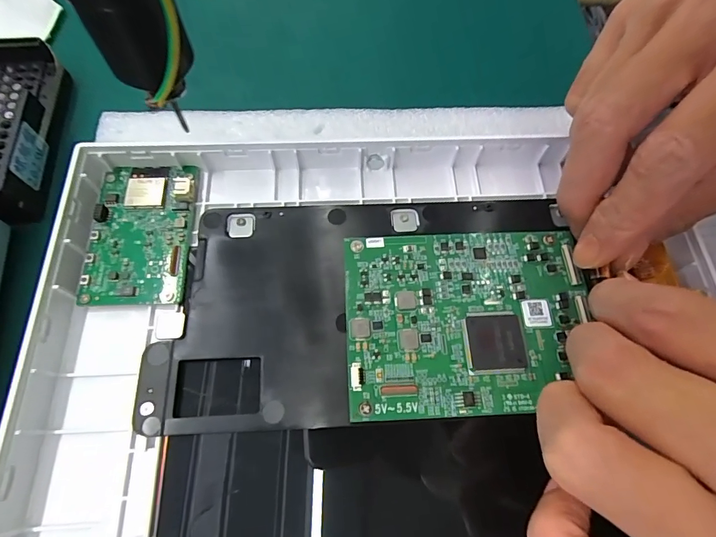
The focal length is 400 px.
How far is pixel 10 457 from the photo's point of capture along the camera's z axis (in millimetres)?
128

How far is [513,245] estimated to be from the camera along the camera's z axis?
16.4 cm

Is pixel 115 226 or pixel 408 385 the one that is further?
pixel 115 226

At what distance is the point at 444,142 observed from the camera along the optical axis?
0.580ft

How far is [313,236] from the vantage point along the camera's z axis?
0.169 meters

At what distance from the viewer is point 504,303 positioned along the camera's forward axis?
154 mm

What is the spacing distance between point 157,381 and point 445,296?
0.110 metres

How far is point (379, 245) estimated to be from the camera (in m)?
0.163

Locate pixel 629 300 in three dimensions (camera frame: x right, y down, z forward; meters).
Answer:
(0.081, 0.009, 0.121)

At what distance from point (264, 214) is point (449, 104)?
61.9cm

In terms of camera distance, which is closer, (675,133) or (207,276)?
(675,133)

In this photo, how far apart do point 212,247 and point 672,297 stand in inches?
6.10

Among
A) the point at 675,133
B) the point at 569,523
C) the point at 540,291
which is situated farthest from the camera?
the point at 540,291

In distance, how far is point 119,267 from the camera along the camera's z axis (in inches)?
6.36

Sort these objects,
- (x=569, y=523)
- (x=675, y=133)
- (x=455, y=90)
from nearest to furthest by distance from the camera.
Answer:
1. (x=569, y=523)
2. (x=675, y=133)
3. (x=455, y=90)

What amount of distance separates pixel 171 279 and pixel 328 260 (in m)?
0.063

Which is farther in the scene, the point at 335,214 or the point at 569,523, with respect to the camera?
the point at 335,214

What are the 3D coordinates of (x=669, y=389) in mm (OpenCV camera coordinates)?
(72, 28, 93)

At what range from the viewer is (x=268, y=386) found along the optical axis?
0.476 feet

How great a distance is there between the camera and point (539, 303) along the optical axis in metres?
0.155

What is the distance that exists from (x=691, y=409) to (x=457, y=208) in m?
0.108

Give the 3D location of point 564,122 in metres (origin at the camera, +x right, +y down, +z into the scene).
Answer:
(0.106, -0.075, 0.207)

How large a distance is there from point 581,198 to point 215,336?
5.69 inches
